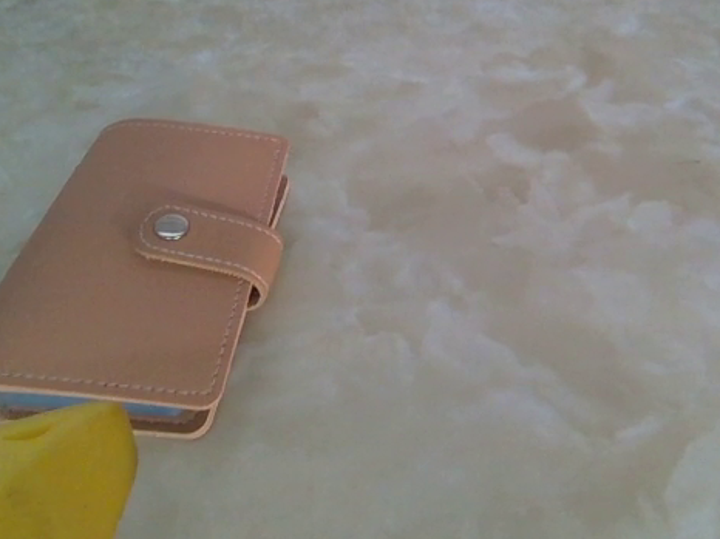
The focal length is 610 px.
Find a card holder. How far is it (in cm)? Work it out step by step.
Pixel: (122, 303)
Edges: (12, 264), (269, 290)
Apparent span = sqrt((269 - 12)^2 + (290 - 264)^2) = 258 px
Actual span ≈ 7.6 cm
Distance from the camera = focal length * actual span / apparent span = 610 * 7.6 / 258 = 18.0 cm
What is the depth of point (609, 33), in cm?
31.6
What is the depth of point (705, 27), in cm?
32.1
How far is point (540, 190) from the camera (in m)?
0.236
